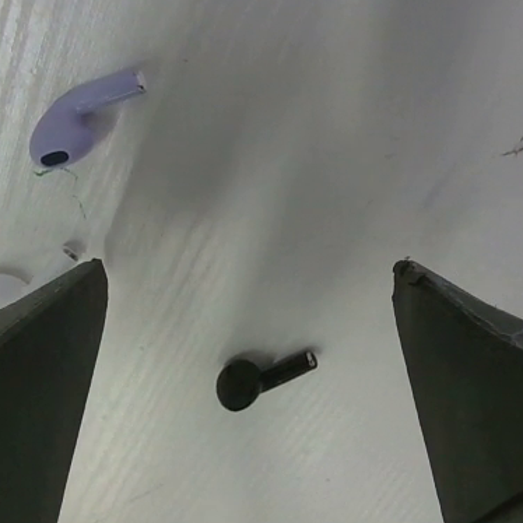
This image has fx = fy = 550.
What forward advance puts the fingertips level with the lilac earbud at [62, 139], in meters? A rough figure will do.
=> That'd be 0.01 m.
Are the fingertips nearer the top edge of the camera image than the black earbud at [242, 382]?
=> Yes.
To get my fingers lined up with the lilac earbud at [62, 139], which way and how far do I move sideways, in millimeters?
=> About 43 mm to the left.
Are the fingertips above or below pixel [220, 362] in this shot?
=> The fingertips appear above pixel [220, 362] in the shot.
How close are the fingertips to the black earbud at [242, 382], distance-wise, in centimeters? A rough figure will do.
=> 4 cm from the fingertips.
